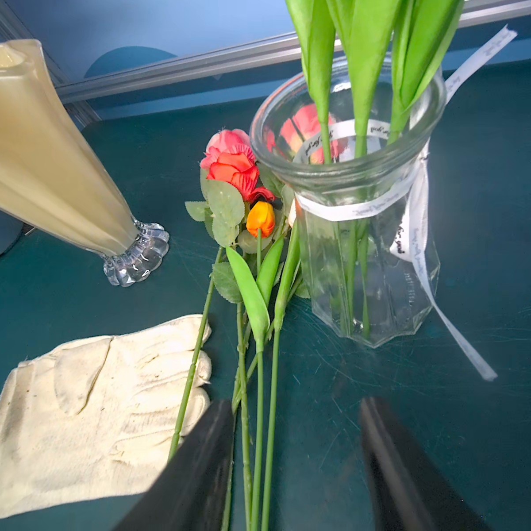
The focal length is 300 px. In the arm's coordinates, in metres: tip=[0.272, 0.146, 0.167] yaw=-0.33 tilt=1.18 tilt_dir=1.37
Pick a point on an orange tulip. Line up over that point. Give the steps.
Orange tulip: pixel (261, 219)
Going straight down, the gripper lands at: (354, 475)
Error right in the picture ≈ -0.072 m
Error up in the picture ≈ 0.224 m
Picture right, in the arm's axes = (cos(yaw), sin(yaw)) = (cos(-0.33), sin(-0.33)) = (0.946, -0.324)
Picture up, in the arm's axes = (-sin(yaw), cos(yaw)) = (0.324, 0.946)
Move = error right * picture right + error up * picture up = -0.072 * (0.946, -0.324) + 0.224 * (0.324, 0.946) = (0.004, 0.235) m
New position = tip + move = (0.272, 0.146) + (0.004, 0.235) = (0.276, 0.381) m
Distance to move = sqrt(0.004^2 + 0.235^2) = 0.235 m
Lined up to begin with (within 0.02 m)? 0.235 >= 0.02, so no
